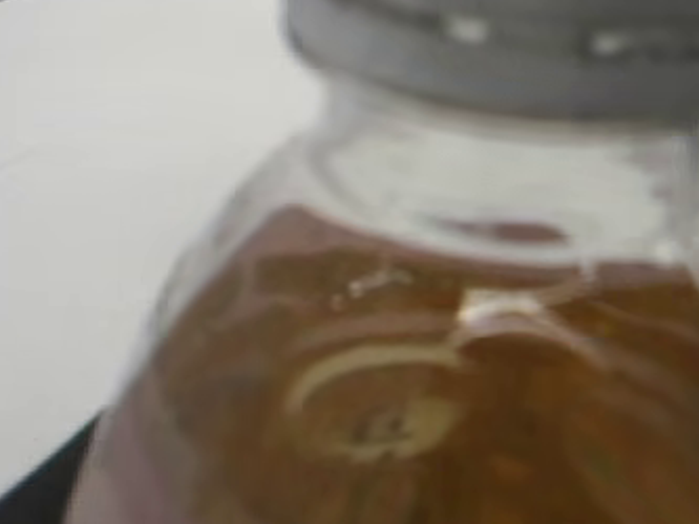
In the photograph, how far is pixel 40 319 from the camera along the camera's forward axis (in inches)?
14.36

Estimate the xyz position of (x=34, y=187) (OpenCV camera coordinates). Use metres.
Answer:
(-0.129, -0.032, 0.440)

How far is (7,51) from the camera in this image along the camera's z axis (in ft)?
1.831

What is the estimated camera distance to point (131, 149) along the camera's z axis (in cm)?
46.7

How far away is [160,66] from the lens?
54.6 centimetres

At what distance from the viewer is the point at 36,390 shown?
335 millimetres

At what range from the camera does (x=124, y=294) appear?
37.7cm

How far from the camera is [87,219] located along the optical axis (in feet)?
1.373

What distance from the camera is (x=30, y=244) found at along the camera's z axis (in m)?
0.404

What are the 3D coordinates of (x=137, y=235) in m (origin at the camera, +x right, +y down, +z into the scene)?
(-0.081, -0.011, 0.408)

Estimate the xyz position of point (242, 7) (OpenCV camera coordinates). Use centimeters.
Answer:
(-6.5, -15.5, 62.1)

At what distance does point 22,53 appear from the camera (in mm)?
556
